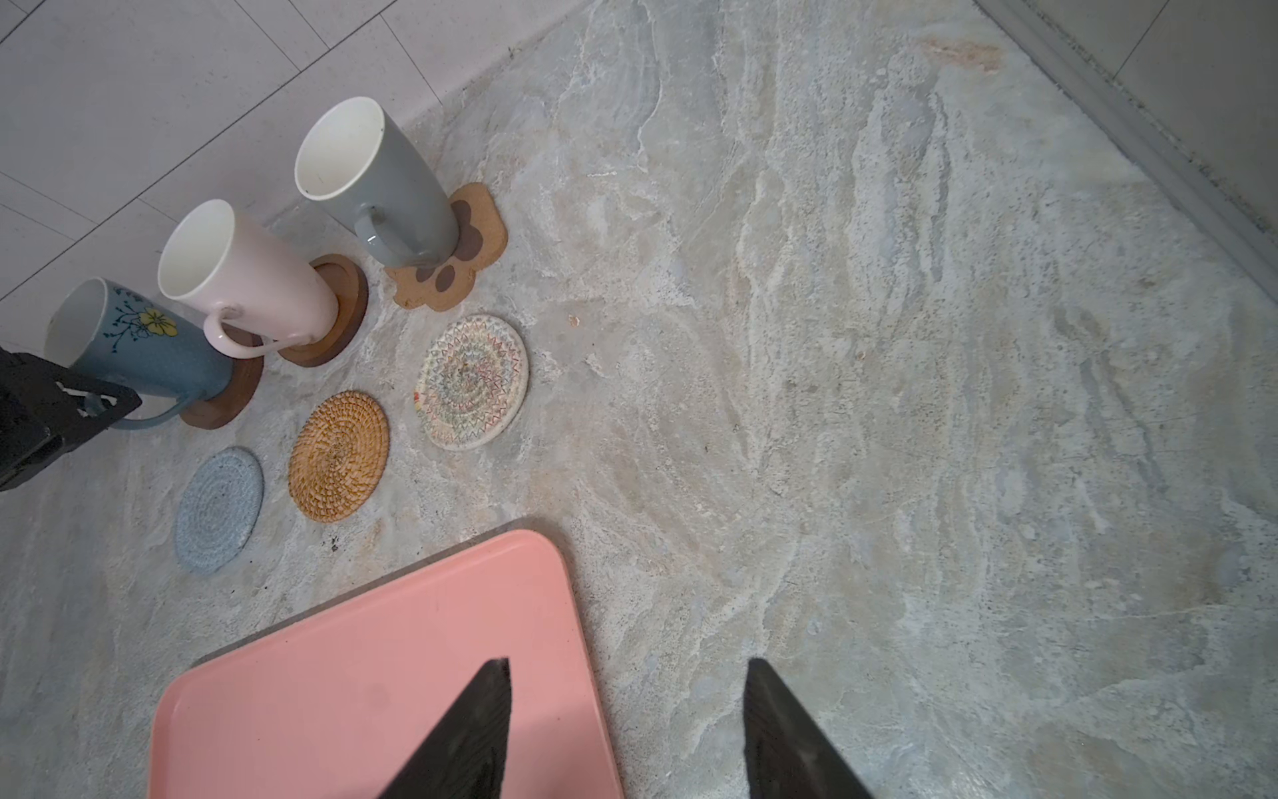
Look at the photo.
**Question:** Could you tell me how far apart the wooden disc at pixel (227, 407) and the grey mug at pixel (377, 188) really are? No need to be exact.
**Answer:** 290 mm.

**Question:** How wide does the hand have to open to take the grey mug at pixel (377, 188)? No need to be exact.
**Answer:** 75 mm.

**Question:** The paw-shaped coaster at pixel (444, 284) and the pale pink mug at pixel (247, 277): distance? No need to be exact.
**Answer:** 140 mm.

